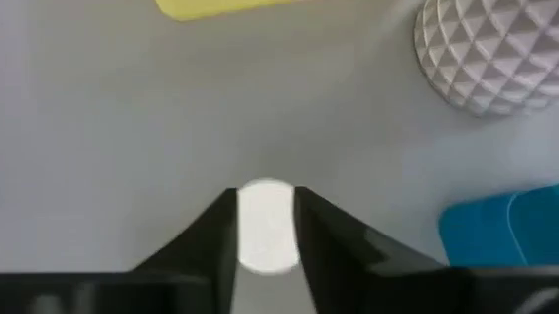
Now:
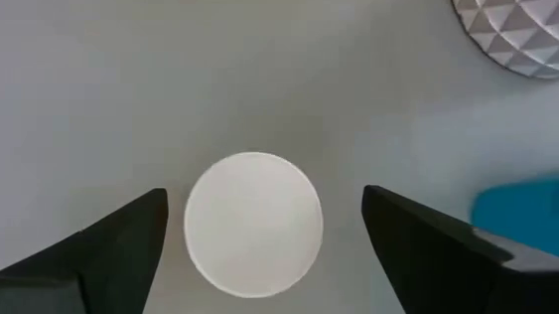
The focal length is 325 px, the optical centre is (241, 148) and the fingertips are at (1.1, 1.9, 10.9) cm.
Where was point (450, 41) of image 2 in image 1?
[417, 90]
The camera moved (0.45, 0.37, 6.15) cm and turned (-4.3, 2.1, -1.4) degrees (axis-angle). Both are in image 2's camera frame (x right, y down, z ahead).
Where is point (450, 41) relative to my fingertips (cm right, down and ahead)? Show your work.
Same point in image 1: (417, 90)
Lens distortion: small
Without the rotation = (417, 90) rotated by (4.3, -2.1, 1.4) degrees = (406, 70)
Shift in x = 406 - 450 = -44 px
Pixels from centre = 406 - 241 = 165 px
Depth = (focal length · move right - pixels from centre · move ahead) / shift = (325 · 0.45 - 165 · 6.15) / (-44) = (146.25 - 1014.75) / (-44) = -868.5 / (-44) = 19.7 cm
Right of the camera ≈ 12.9 cm
Down from the camera ≈ -6.6 cm
From the fingertips = (right, down, depth) - fingertips = (12.9, -6.6, 19.7) - (1.1, 1.9, 10.9) = (11.8, -8.5, 8.8) cm
Between the fingers? no
